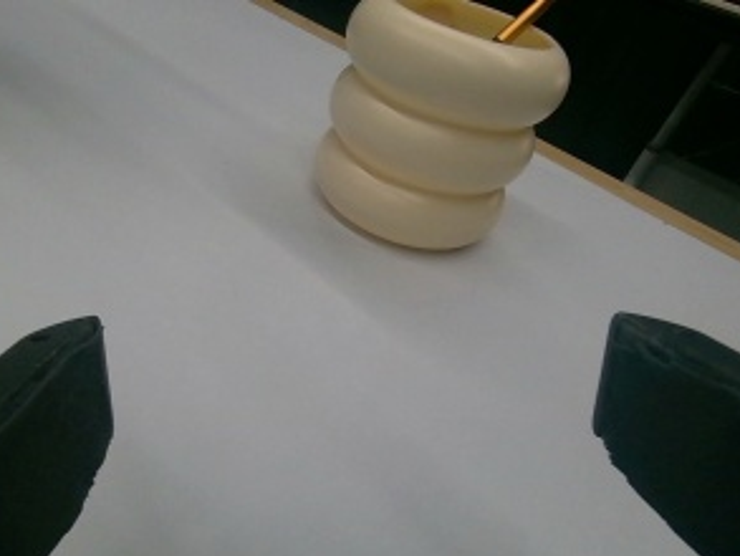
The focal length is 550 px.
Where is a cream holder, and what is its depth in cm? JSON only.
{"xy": [445, 94], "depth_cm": 22.2}
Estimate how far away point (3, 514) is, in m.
0.061
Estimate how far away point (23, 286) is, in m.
0.198
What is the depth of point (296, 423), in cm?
18.1
